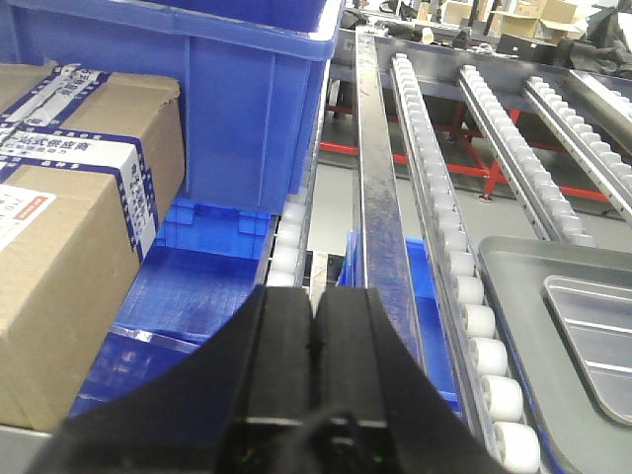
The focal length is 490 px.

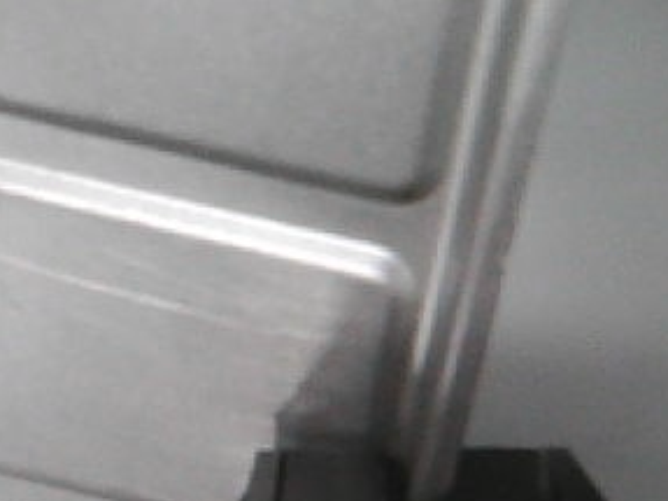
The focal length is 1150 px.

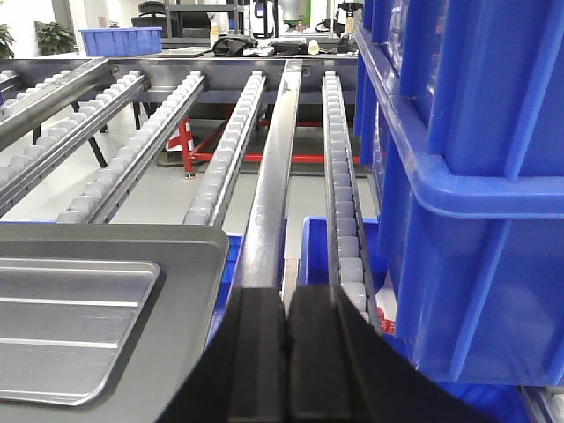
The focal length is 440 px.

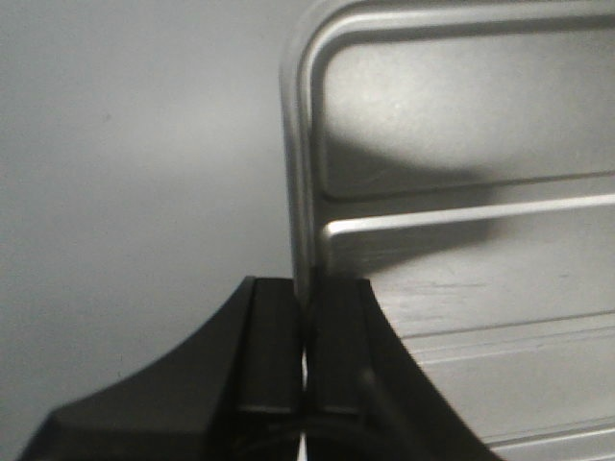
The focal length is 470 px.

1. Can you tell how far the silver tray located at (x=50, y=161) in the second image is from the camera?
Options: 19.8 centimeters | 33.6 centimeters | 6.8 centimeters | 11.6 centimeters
11.6 centimeters
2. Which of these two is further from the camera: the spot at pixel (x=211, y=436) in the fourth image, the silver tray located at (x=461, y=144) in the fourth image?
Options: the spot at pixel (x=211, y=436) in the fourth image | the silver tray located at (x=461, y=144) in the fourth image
the silver tray located at (x=461, y=144) in the fourth image
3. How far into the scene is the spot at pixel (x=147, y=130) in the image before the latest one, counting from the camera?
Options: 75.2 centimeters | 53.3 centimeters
75.2 centimeters
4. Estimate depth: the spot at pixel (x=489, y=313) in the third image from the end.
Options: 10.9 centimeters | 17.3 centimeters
10.9 centimeters
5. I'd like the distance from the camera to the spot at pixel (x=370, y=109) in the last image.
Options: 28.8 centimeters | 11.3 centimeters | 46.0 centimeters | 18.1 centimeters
11.3 centimeters
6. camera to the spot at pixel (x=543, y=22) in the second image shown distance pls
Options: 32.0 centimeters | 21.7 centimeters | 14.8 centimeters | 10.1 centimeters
10.1 centimeters
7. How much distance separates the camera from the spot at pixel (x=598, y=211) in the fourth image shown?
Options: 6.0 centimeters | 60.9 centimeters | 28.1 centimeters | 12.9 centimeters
12.9 centimeters
